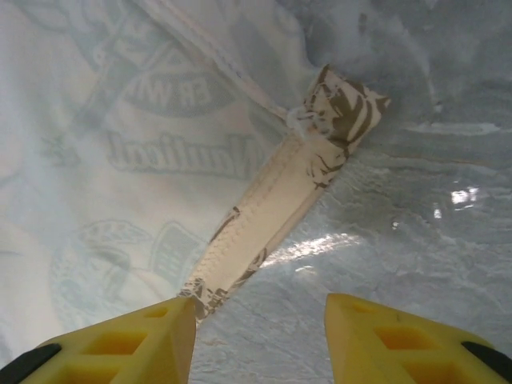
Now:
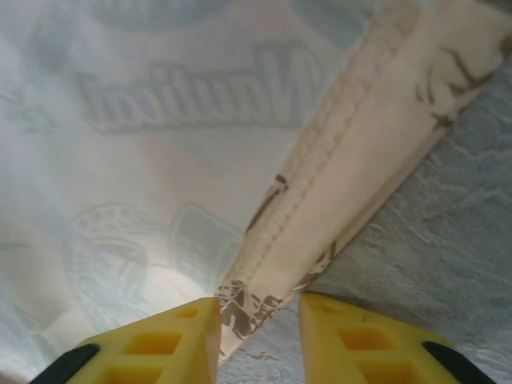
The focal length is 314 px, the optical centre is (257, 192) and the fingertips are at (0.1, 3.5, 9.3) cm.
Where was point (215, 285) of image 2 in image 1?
[182, 282]
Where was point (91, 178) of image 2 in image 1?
[99, 201]
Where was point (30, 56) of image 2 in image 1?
[80, 116]
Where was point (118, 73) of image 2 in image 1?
[137, 135]
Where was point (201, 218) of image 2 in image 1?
[179, 232]
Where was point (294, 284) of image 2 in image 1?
[237, 279]
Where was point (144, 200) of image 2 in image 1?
[138, 218]
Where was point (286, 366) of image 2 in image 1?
[231, 349]
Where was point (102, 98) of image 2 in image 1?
[123, 148]
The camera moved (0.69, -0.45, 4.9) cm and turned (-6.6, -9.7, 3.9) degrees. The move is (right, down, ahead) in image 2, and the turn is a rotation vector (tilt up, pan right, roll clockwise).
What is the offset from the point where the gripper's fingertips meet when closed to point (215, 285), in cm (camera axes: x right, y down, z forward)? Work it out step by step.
Same point in image 1: (182, 282)
Lens distortion: small
With the camera's turn undone = (182, 282) rotated by (6.6, 9.7, -3.9) degrees = (242, 245)
Disparity in y = 245 − 285 = -40 px
Pixels from centre = 245 − 192 = 53 px
Depth = (focal length × move down − pixels from centre × move ahead) / disparity = (314 × (-0.45) − 53 × 4.9) / (-40) = (-141.3 − 259.7) / (-40) = -401 / (-40) = 10.0 cm
Right of the camera = (x − centre x) × depth / focal length = (215 − 257) × 10.0 / 314 = -1.3 cm
Down from the camera = (y − centre y) × depth / focal length = (285 − 192) × 10.0 / 314 = 3.0 cm
From the fingertips = (right, down, depth) − fingertips = (-1.3, 3.0, 10.0) − (0.1, 3.5, 9.3) = (-1.4, -0.5, 0.7) cm
Would closing now pinch that exact spot? maybe
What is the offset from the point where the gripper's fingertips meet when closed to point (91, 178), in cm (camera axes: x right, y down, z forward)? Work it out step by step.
Same point in image 1: (99, 201)
Lens distortion: small
With the camera's turn undone = (99, 201) rotated by (6.6, 9.7, -3.9) degrees = (160, 174)
Disparity in x = 160 − 91 = 69 px
Pixels from centre = 160 − 257 = -97 px
Depth = (focal length × move right − pixels from centre × move ahead) / disparity = (314 × 0.69 − (-97) × 4.9) / 69 = (216.66 − (-475.3)) / 69 = 691.96 / 69 = 10.0 cm
Right of the camera = (x − centre x) × depth / focal length = (91 − 257) × 10.0 / 314 = -5.3 cm
Down from the camera = (y − centre y) × depth / focal length = (178 − 192) × 10.0 / 314 = -0.4 cm
From the fingertips = (right, down, depth) − fingertips = (-5.3, -0.4, 10.0) − (0.1, 3.5, 9.3) = (-5.4, -3.9, 0.7) cm
Would closing now pinch that exact spot? no
